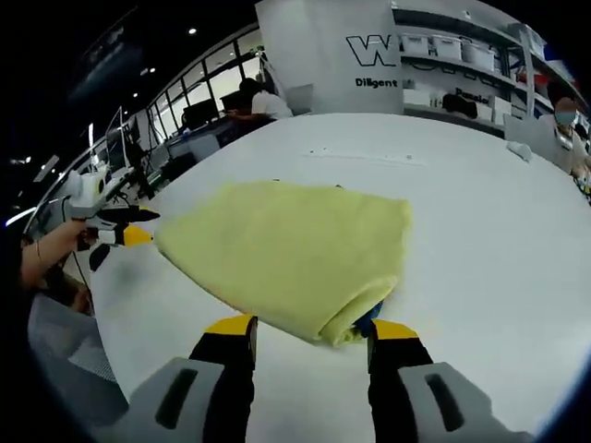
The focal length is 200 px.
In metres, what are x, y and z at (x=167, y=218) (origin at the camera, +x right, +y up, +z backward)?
(-0.305, 0.030, -0.348)

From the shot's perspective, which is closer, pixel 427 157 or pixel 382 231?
pixel 382 231

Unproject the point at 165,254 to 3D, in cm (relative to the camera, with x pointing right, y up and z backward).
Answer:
(-22.8, -3.6, -25.4)

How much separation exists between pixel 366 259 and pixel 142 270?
34.2cm

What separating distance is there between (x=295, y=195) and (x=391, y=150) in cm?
26.6

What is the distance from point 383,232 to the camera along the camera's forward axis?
0.673 ft

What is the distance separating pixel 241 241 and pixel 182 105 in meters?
5.553

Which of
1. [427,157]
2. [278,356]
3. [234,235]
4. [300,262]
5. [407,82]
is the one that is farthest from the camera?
[407,82]

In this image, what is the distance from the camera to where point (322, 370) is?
0.119 metres

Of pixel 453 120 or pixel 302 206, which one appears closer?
pixel 302 206

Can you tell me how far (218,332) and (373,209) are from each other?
0.717 feet

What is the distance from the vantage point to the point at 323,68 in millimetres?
1817

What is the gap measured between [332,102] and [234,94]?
199.0 cm

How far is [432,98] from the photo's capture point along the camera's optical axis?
1.223 m

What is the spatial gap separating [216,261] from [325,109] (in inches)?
104.61

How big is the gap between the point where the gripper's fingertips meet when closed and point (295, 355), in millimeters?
47

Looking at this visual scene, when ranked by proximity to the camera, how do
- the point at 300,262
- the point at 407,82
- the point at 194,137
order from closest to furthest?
the point at 300,262, the point at 407,82, the point at 194,137

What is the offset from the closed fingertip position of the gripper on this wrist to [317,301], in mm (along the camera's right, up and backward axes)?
(-2, -6, -36)

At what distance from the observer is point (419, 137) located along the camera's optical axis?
0.461 meters

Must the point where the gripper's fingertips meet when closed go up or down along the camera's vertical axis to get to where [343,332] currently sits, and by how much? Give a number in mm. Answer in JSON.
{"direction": "down", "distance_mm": 22}

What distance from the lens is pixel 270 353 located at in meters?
0.135

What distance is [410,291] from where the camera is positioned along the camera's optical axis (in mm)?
154

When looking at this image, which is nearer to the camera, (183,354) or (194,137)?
(183,354)

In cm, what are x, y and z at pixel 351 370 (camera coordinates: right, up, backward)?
(3.3, -10.3, -11.5)

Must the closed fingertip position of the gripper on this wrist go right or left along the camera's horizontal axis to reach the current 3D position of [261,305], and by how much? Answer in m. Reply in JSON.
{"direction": "left", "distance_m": 0.053}

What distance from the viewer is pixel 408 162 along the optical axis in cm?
33.5

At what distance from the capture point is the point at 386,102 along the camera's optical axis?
1.878 metres
